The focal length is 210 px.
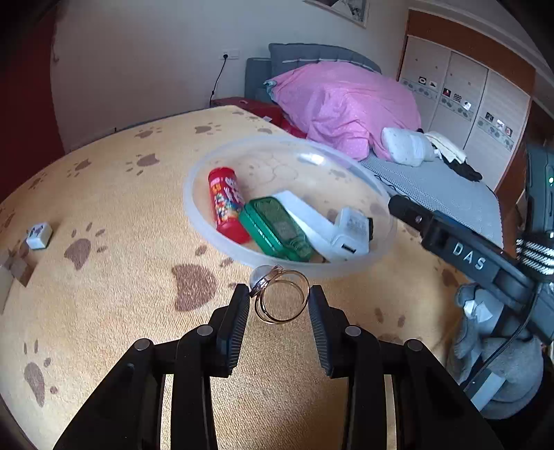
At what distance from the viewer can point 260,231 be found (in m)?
0.158

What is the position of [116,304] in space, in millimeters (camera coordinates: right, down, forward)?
(-131, 57, 131)

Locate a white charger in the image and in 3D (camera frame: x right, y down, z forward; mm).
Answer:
[349, 235], at (58, 0, 164)

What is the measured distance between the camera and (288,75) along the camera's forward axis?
130.4cm

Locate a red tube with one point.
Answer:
(226, 204)

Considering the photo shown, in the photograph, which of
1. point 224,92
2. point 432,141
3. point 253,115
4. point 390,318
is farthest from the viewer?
point 432,141

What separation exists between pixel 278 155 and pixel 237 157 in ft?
0.214

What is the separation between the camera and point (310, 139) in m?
1.202

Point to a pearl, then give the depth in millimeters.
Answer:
(283,298), 160 millimeters

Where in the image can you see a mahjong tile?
[39,235]

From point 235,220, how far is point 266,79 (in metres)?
1.772

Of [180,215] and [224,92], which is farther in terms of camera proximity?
[224,92]

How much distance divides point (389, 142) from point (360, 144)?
0.223m

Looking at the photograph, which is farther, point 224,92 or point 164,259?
point 224,92

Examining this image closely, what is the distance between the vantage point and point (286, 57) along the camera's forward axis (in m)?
1.245

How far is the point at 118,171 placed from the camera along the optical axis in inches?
9.74

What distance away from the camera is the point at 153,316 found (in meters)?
0.133

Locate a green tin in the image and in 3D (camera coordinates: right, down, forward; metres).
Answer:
(277, 228), at (0.000, -0.005, 0.163)

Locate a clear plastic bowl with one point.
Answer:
(194, 215)

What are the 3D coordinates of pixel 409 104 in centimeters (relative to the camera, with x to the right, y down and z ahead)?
(126.9, -125.6, 147.4)

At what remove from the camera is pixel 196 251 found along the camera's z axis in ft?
0.588

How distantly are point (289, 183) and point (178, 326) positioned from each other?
8.15 inches

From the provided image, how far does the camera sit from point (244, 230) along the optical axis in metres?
0.177
